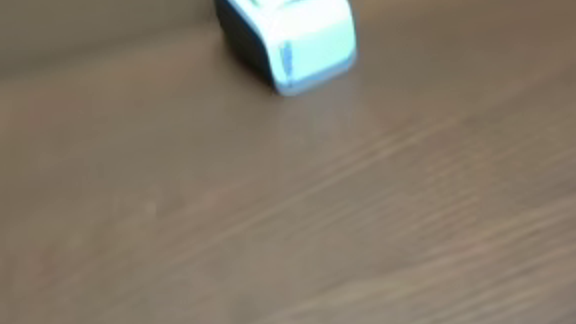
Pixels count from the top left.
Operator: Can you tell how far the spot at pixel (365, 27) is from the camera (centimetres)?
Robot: 63.5 centimetres
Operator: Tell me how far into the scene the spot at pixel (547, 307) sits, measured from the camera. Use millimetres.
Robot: 363 millimetres
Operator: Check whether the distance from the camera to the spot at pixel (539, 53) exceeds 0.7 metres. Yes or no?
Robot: No
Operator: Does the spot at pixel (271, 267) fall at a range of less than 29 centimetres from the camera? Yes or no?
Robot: No
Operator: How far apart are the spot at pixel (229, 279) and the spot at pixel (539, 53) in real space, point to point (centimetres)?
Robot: 34.9 centimetres
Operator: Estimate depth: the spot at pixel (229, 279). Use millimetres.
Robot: 399 millimetres
